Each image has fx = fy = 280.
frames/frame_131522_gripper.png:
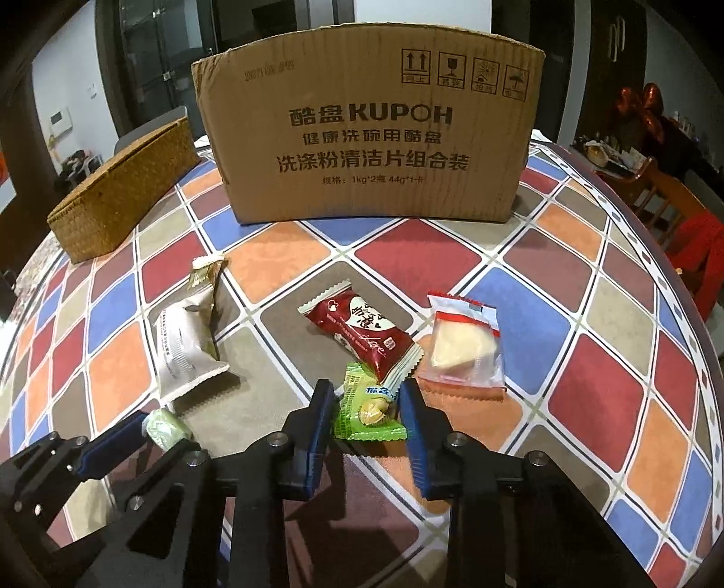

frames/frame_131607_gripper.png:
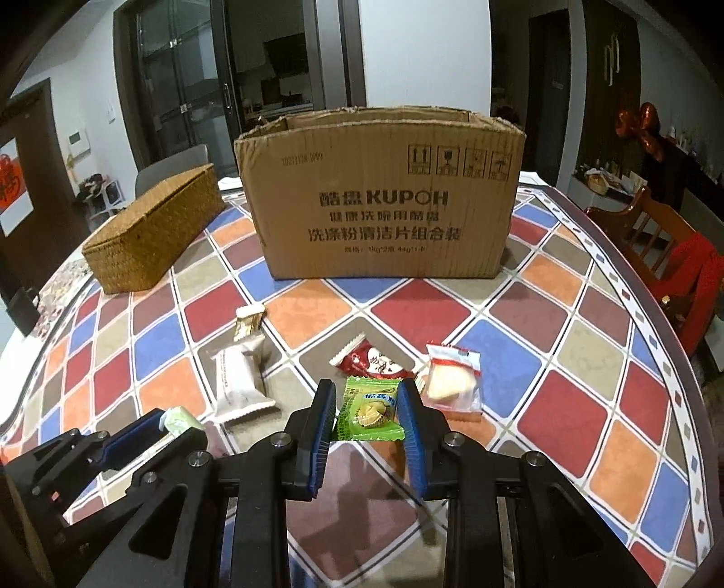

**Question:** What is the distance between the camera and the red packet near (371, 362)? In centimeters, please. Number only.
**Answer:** 18.5

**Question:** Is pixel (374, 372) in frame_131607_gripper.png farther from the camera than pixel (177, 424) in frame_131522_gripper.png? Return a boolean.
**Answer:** True

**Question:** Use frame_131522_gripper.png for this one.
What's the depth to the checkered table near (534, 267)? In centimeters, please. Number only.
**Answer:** 17.7

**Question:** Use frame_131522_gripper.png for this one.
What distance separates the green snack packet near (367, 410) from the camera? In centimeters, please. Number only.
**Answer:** 11.1

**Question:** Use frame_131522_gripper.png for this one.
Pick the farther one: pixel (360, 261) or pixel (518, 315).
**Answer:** pixel (360, 261)

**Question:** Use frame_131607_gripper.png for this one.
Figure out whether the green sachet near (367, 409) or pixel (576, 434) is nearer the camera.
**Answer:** green sachet near (367, 409)

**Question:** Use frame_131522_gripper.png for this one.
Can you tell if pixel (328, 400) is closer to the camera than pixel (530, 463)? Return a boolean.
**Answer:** False

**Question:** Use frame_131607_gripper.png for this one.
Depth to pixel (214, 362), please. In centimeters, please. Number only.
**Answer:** 21.4

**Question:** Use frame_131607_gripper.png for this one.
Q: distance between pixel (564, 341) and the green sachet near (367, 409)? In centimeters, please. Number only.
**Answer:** 19.8

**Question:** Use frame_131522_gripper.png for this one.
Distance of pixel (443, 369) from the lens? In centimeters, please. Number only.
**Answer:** 12.7

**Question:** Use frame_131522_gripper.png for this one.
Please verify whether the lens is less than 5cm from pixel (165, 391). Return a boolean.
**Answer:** False

